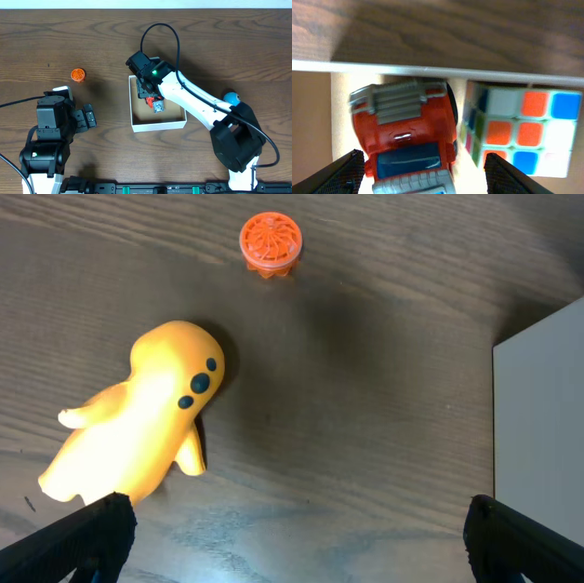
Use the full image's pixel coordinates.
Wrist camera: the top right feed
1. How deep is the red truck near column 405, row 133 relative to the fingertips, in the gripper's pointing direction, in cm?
The approach depth from the fingertips to the red truck near column 405, row 133 is about 0.8 cm.
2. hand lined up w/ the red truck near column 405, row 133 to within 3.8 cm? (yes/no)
yes
